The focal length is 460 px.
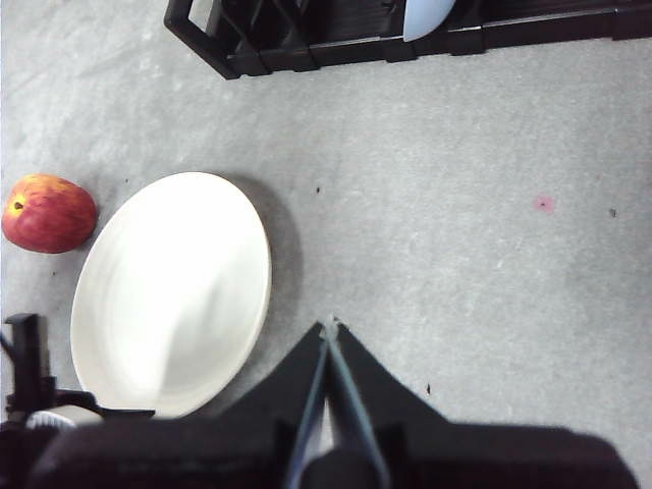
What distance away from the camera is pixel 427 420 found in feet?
0.253

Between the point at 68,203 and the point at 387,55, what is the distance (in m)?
0.309

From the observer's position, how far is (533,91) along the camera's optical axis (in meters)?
0.303

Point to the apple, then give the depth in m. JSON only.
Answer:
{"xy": [45, 212], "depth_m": 0.404}

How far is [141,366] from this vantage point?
1.273 ft

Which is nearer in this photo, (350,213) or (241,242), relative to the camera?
(350,213)

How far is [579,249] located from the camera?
0.882ft

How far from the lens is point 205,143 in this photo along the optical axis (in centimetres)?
42.0

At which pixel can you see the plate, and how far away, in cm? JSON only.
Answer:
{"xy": [174, 290], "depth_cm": 39.2}

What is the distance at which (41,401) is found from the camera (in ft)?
0.822

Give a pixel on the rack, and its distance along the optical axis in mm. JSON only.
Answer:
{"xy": [337, 37], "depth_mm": 367}

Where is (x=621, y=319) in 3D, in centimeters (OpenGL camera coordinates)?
(15.7, -4.2, -25.2)

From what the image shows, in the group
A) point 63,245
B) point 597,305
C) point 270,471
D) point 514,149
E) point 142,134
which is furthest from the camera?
point 142,134

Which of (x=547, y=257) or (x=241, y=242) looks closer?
(x=547, y=257)

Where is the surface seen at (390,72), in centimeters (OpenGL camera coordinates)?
(4.3, 13.1, -35.3)

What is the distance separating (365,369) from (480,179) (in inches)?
9.21

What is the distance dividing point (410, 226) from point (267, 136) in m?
0.154

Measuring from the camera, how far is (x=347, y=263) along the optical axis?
330mm

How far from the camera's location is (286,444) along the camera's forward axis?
6.7cm

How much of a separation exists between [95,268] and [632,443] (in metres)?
0.416
